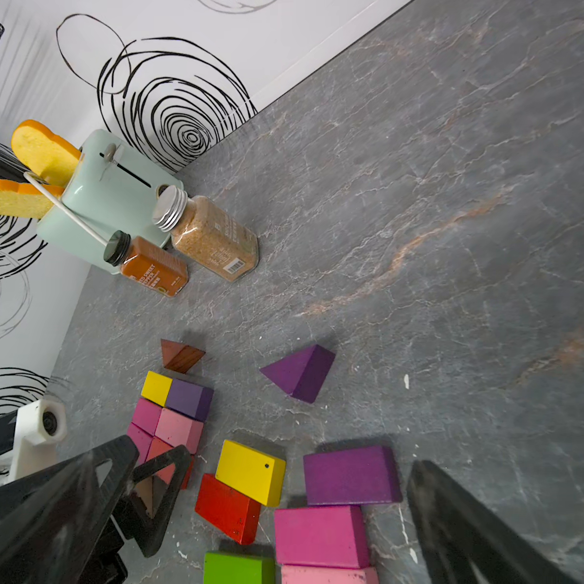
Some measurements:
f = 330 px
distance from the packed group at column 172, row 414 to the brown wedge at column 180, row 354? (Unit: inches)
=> 2.4
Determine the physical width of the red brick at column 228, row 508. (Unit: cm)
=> 3.2
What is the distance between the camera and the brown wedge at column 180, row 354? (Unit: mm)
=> 364
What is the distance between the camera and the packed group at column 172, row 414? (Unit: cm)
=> 35.4
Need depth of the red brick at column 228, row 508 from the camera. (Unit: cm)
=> 25.9
